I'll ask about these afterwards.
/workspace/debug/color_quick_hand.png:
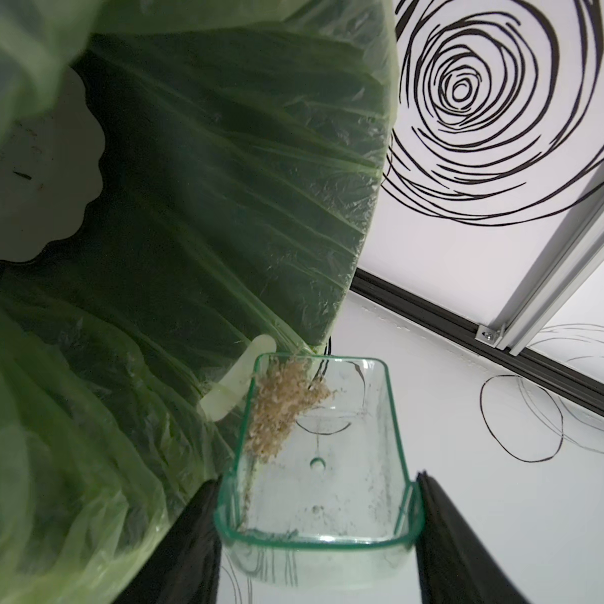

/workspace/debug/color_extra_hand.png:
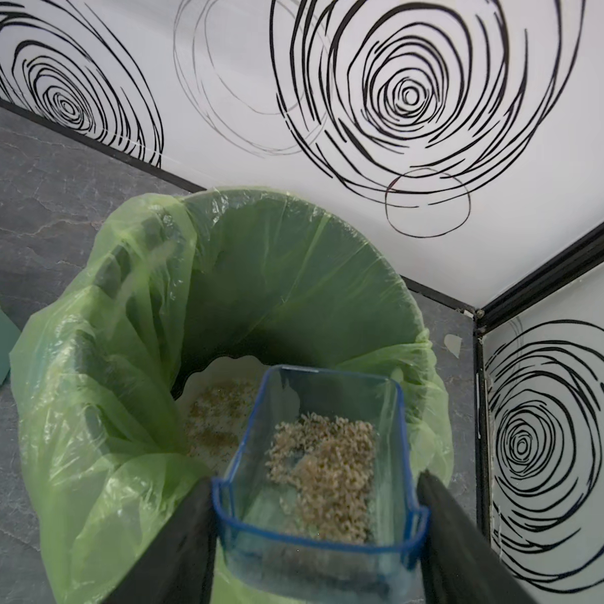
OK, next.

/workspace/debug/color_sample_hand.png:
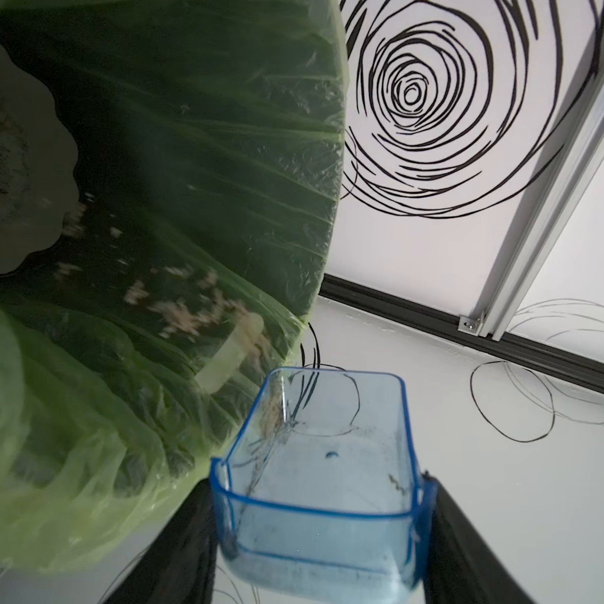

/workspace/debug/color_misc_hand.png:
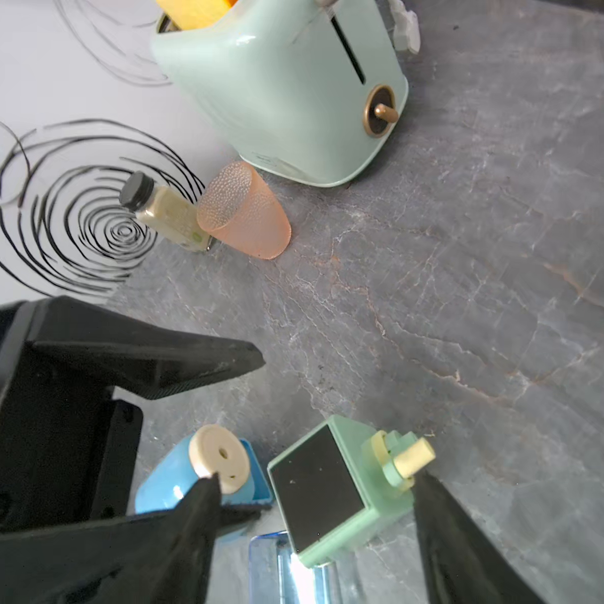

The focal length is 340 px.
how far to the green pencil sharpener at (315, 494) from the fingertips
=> That's about 9.2cm.
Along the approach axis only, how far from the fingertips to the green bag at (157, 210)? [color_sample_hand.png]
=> I'd say 18.6cm.
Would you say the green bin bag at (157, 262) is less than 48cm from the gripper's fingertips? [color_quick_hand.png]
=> yep
